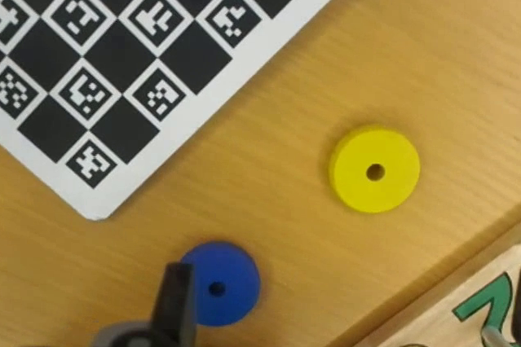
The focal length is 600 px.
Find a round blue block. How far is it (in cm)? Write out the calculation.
Location: (233, 293)
Endpoints: (214, 240), (234, 324)
Apparent size = sqrt((234 - 214)**2 + (324 - 240)**2) = 86 px
Physical size ~ 3.9 cm
Distance from the camera = focal length * physical size / apparent size = 600 * 3.9 / 86 = 27.2 cm
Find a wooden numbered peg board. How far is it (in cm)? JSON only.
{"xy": [470, 321], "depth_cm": 26.2}
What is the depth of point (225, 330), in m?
0.275
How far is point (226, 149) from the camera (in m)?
0.248
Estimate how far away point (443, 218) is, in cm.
25.8
